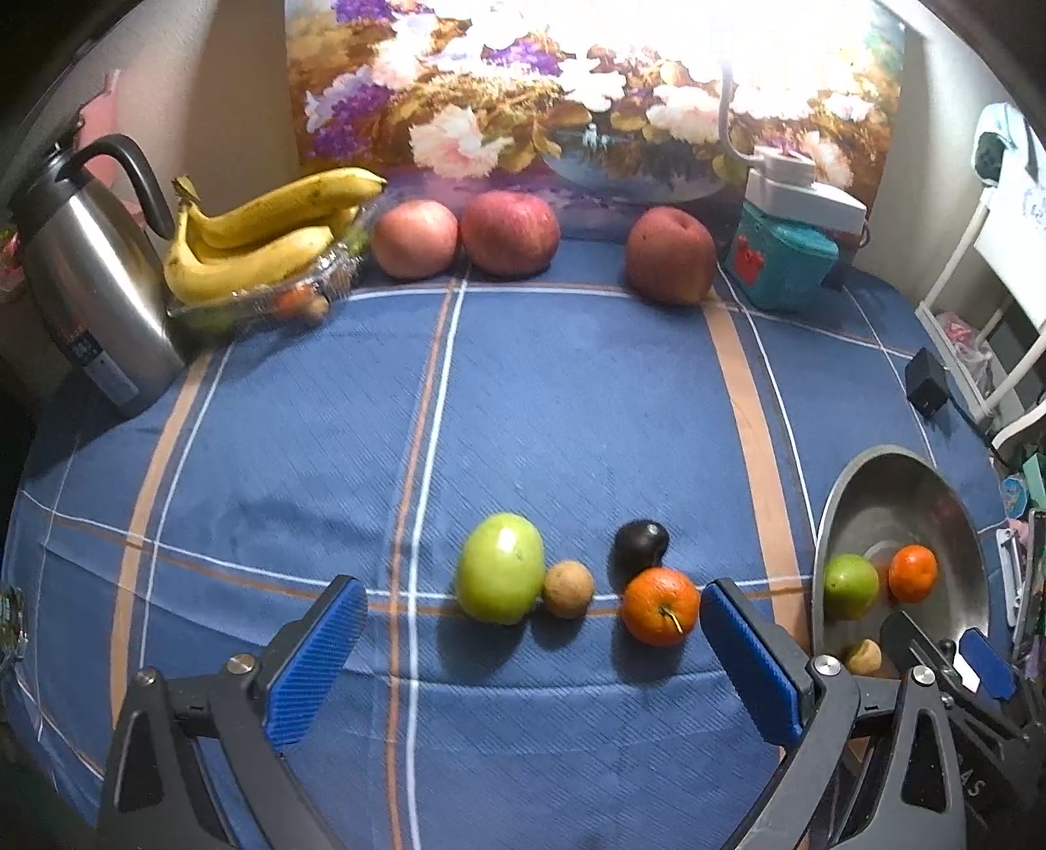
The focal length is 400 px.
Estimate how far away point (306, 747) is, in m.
0.141
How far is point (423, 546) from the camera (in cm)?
19.7
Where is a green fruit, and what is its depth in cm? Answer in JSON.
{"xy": [499, 579], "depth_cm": 15.8}
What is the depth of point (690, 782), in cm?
13.9
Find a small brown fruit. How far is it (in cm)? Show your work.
Position in the image: (568, 588)
Edge pixels: (544, 584), (593, 594)
Apparent size = √((593 − 544)² + (594 − 584)²) = 50 px
True size ≈ 2.3 cm
Depth = focal length × true size / apparent size = 400 × 2.3 / 50 = 18.4 cm
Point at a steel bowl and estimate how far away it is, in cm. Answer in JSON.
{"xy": [862, 518], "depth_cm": 20.6}
